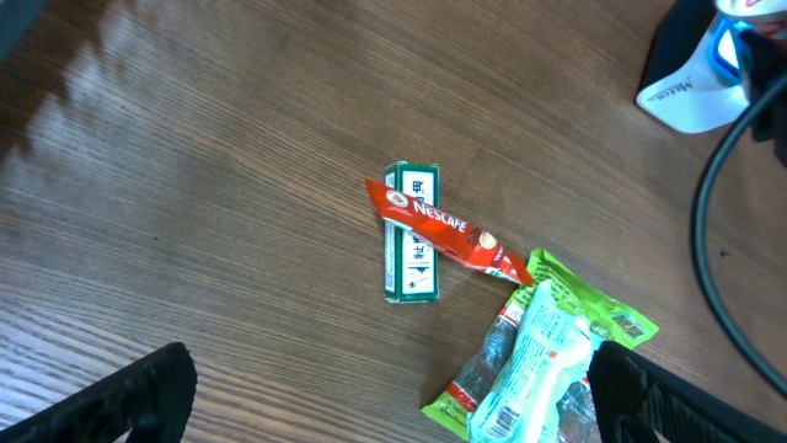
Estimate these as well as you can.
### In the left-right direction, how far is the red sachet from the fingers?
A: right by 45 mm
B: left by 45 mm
A

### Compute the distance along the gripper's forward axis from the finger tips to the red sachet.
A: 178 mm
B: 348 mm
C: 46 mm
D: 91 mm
A

